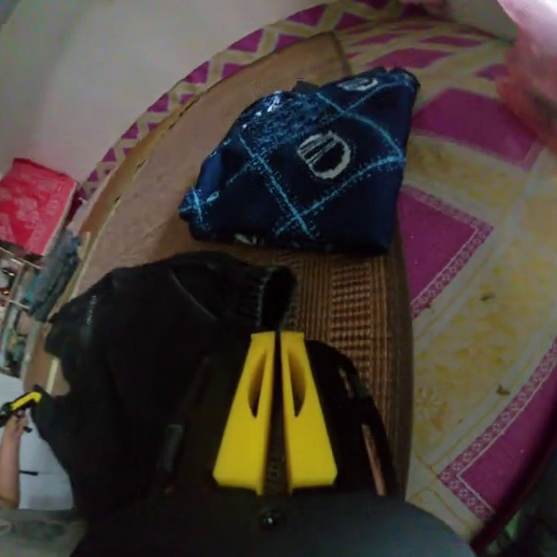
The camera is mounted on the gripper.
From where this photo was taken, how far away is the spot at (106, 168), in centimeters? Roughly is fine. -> 220 cm.
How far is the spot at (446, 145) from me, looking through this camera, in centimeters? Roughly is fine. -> 24 cm.
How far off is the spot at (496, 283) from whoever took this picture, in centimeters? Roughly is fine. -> 15 cm.
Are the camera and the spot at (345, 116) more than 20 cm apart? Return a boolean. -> True
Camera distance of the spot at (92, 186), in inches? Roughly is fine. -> 94 in.
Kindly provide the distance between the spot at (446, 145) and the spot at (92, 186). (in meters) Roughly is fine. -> 3.39 m.
